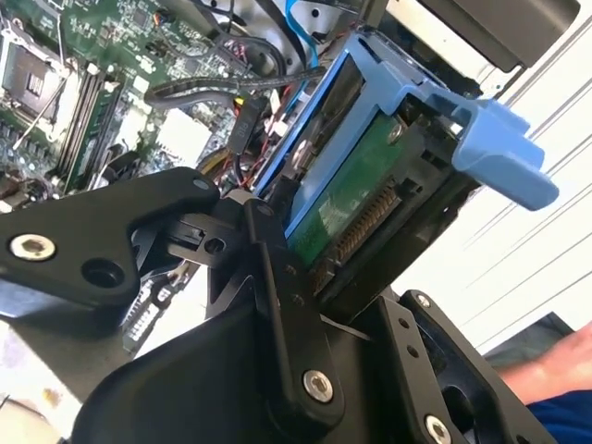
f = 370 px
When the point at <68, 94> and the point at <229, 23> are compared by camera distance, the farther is the point at <68, 94>.
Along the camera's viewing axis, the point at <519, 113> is 32.8 centimetres out.
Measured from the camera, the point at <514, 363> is 66.6 centimetres away.
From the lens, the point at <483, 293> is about 42.4 centimetres away.
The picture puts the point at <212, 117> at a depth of 35.3 centimetres.
